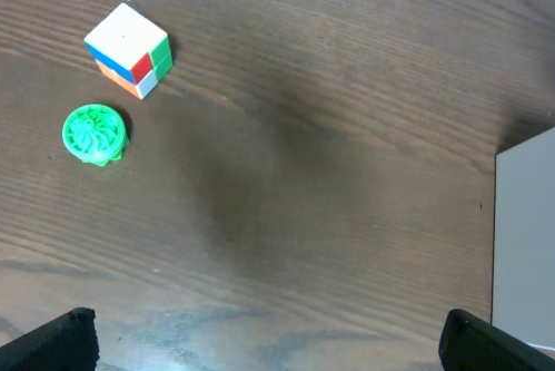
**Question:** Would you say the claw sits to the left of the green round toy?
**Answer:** No.

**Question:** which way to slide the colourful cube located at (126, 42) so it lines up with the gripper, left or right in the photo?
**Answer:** Right.

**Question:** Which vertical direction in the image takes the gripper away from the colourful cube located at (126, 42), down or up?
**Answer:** Down.

